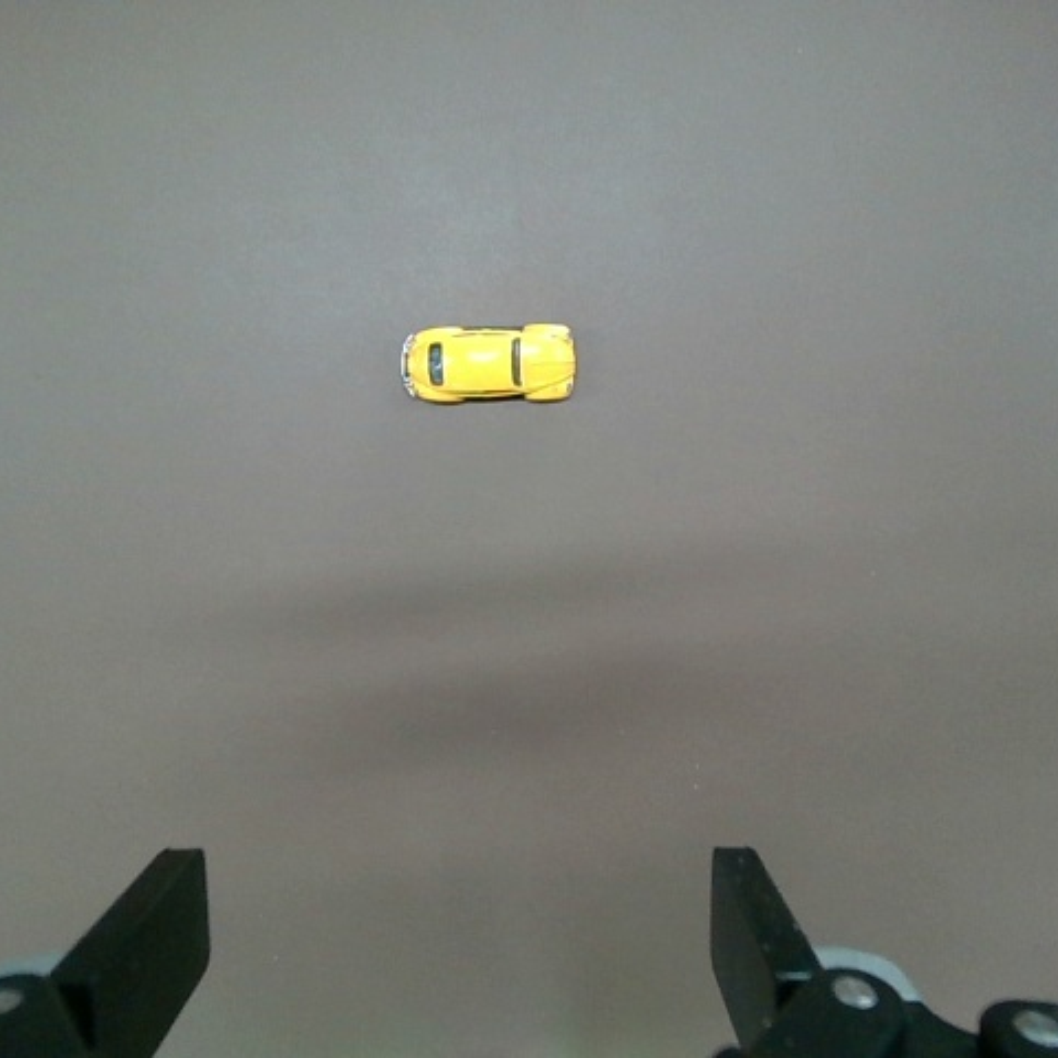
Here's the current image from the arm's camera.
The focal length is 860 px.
- Need the yellow beetle car's length. [centimetres] Round it.
= 11
- will need to grip the yellow beetle car, how wide is it
[centimetres] Round it.
= 4
- Find the depth of the yellow beetle car. [centimetres] Round it.
= 53
